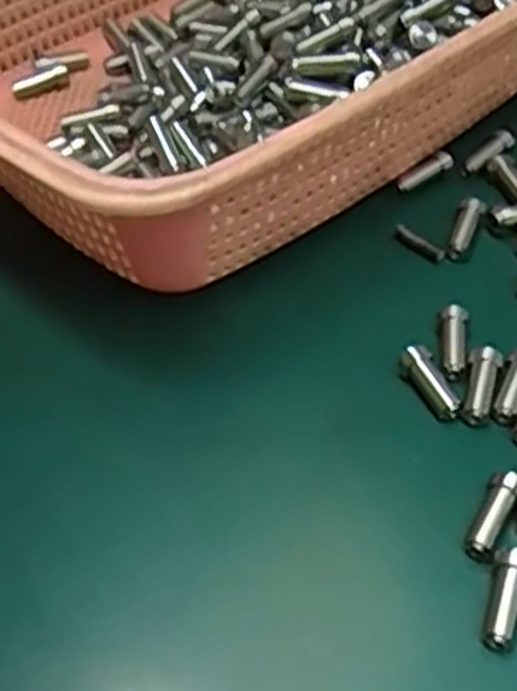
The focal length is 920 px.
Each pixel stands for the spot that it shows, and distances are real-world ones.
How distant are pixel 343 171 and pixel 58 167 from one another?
11.1 cm

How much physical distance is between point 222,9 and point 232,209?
204mm

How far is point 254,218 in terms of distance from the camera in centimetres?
32.3

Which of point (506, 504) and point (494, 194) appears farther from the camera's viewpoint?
point (494, 194)

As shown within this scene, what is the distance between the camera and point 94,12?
0.45 meters

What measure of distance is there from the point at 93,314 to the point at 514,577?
0.600 feet

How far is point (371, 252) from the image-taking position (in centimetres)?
36.1

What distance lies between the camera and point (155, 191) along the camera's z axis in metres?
0.27

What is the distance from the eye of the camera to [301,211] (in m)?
0.34

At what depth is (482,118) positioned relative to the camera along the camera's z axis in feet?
1.30

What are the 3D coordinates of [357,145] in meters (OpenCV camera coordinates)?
(0.036, -0.073, 0.335)

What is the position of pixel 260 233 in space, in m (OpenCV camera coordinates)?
(0.001, -0.041, 0.334)

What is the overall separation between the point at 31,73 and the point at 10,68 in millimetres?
12

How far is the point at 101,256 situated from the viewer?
338mm

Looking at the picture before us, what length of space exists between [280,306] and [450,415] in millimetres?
85

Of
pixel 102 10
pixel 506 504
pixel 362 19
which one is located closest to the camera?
pixel 506 504

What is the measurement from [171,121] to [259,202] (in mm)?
87

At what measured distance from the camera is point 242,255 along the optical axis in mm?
337

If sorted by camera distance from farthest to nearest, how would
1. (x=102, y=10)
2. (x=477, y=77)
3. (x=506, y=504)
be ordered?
(x=102, y=10) > (x=477, y=77) > (x=506, y=504)

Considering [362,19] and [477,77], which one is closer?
[477,77]

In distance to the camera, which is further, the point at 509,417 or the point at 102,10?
the point at 102,10

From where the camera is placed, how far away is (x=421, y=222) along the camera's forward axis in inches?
14.87

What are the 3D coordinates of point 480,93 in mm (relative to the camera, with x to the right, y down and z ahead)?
(92, -104, 378)
